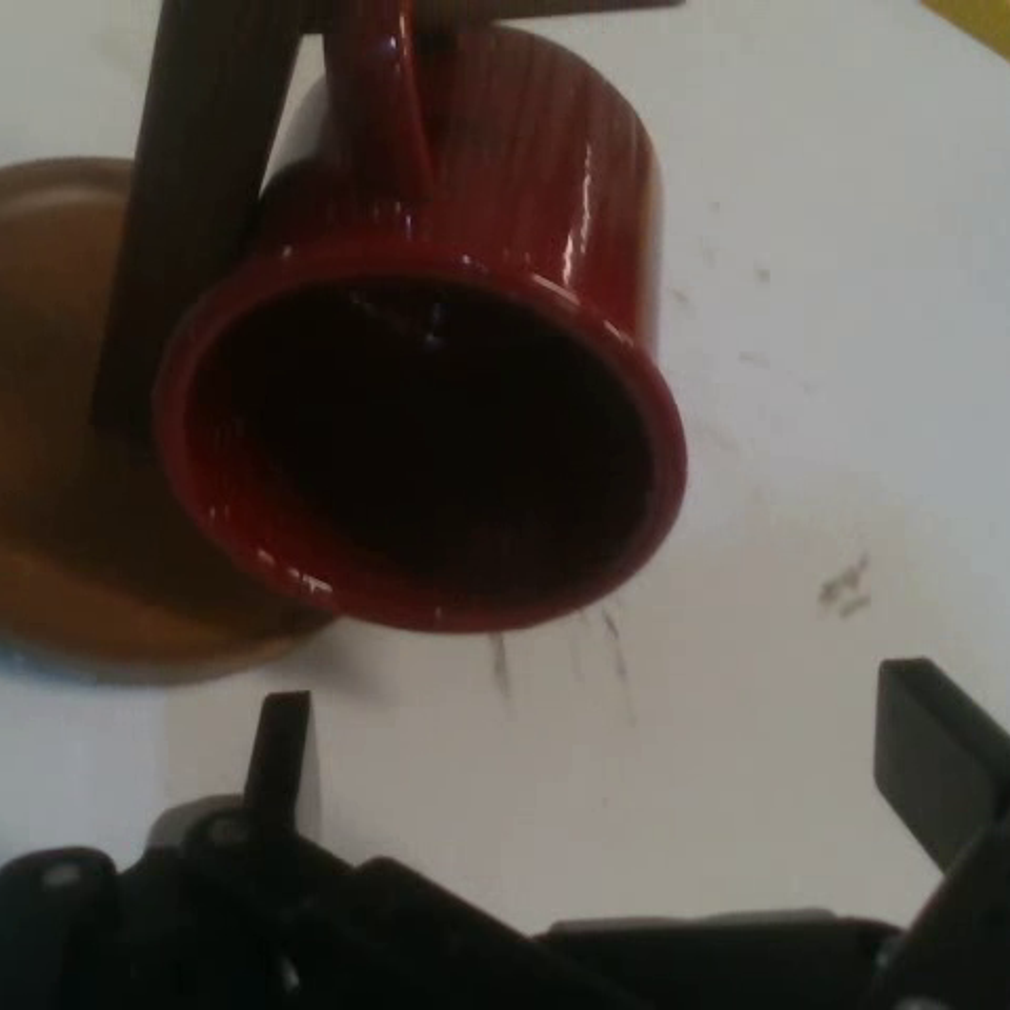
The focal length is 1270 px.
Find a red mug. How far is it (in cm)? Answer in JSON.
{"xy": [419, 426], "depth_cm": 31.0}
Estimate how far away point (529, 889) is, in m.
0.293
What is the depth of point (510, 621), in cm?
26.3
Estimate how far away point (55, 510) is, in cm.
29.5
